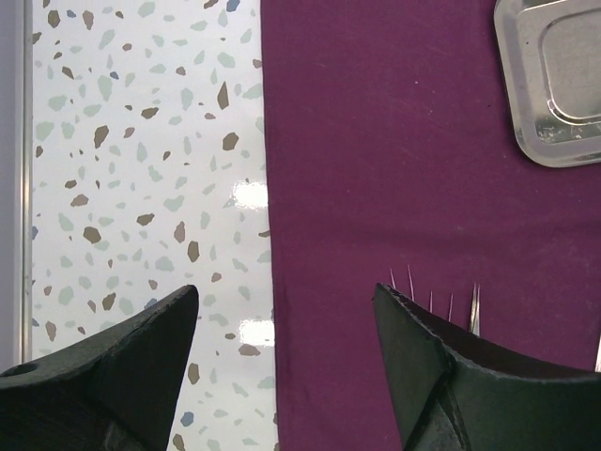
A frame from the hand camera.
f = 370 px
Can you tell how far the spot at (x=534, y=269) is from the camera?
(A) 12 inches
(B) 6 inches
(C) 3 inches
(D) 2 inches

(A)

Depth reading at the spot at (x=464, y=28)?
(A) 13 inches
(B) 20 inches

(A)

So how far away from us is the spot at (x=318, y=392) in this picture?
(A) 26 inches
(B) 13 inches

(B)

How far away from the viewer does the spot at (x=69, y=364) sit?
(A) 5 inches
(B) 16 inches
(C) 3 inches
(D) 9 inches

(C)

Work out how far the spot at (x=318, y=392) is from the spot at (x=172, y=24).
(A) 15 inches
(B) 8 inches
(C) 28 inches

(A)

Estimate depth: the spot at (x=457, y=142).
(A) 13 inches
(B) 21 inches

(A)

The spot at (x=324, y=131) — depth?
(A) 13 inches
(B) 46 inches
(C) 25 inches

(A)

